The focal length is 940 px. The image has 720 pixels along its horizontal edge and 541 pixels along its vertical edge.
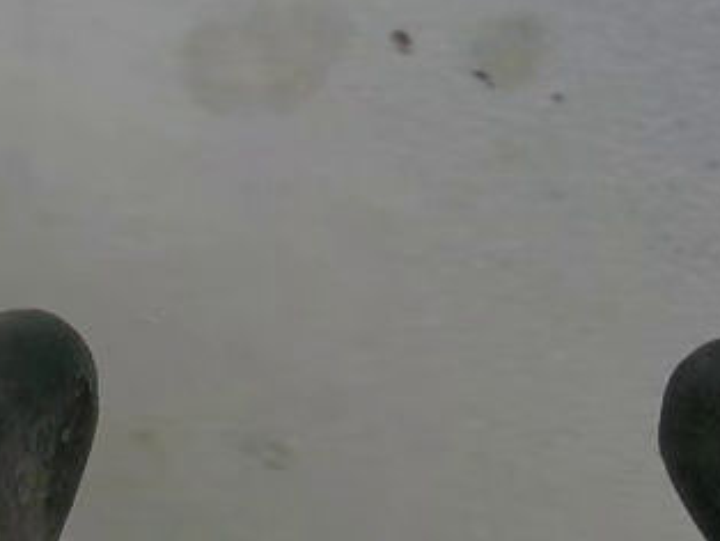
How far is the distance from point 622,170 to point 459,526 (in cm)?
15.2

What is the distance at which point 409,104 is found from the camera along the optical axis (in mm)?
343

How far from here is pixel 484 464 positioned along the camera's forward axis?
354 millimetres

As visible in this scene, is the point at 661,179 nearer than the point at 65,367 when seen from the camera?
No

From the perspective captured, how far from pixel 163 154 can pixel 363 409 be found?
139mm

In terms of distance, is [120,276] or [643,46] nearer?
[643,46]

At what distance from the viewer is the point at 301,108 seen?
36.4cm

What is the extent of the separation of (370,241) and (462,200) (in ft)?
0.137

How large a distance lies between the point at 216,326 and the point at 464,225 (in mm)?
125

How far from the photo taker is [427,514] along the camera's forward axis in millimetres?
371

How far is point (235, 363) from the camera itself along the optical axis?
1.319 feet

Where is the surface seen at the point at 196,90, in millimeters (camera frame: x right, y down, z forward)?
(-69, -75, 386)

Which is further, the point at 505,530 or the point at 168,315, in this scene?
the point at 168,315

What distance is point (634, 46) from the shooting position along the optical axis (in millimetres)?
302

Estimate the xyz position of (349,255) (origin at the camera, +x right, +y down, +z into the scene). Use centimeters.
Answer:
(-0.5, -0.6, 36.5)

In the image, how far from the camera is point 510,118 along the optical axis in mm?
325

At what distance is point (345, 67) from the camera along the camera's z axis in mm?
352

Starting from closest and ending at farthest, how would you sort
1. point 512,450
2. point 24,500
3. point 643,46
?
point 24,500 → point 643,46 → point 512,450

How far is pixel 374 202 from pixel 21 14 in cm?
20.0

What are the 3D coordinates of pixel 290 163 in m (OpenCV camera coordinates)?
(-0.029, -0.042, 0.371)

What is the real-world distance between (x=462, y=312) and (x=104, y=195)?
178 mm

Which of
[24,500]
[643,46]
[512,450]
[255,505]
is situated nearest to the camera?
[24,500]

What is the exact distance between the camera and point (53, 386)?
86 millimetres
